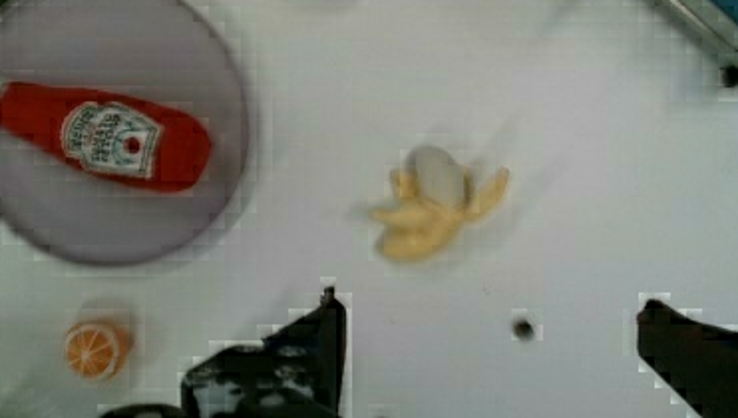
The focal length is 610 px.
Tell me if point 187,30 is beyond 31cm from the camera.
Yes

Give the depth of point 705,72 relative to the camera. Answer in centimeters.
56.3

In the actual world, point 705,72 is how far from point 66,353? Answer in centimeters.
62.4

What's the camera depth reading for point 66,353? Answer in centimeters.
53.5

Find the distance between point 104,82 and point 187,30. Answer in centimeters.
8.6

